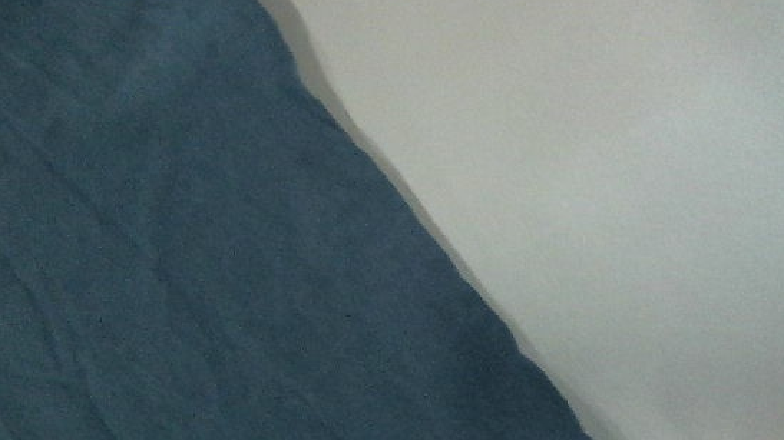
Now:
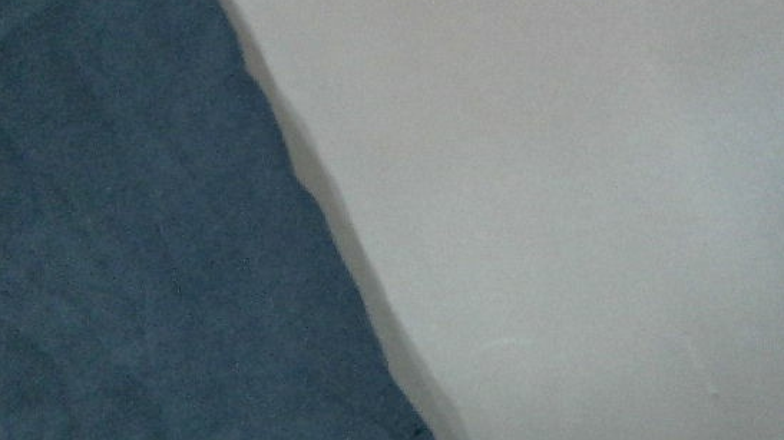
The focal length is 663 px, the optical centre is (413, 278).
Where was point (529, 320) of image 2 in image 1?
out of view
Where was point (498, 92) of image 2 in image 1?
[725, 352]
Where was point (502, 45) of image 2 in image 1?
[717, 311]
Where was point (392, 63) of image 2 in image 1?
[630, 348]
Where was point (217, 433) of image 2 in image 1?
out of view
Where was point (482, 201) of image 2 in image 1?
out of view
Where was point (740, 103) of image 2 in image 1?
out of view
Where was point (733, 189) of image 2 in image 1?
out of view
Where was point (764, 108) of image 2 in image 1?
out of view
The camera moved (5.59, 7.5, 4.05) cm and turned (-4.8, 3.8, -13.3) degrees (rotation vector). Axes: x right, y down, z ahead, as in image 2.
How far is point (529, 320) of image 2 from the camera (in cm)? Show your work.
In image 1: out of view, so can't triangulate
Estimated depth ≈ 17.1 cm
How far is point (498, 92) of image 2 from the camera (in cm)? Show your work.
In image 1: (725, 352)
Lens distortion: small
With the camera's turn undone = (725, 352) rotated by (4.8, -3.8, 13.3) degrees = (653, 357)
Shift in y = 357 - 92 = 265 px
Pixels from centre = 357 - 278 = 79 px
Depth = (focal length * move down - pixels from centre * move ahead) / shift = (663 * 7.5 - 79 * 4.05) / 265 = (4972.5 - 319.95) / 265 = 4652.55 / 265 = 17.6 cm
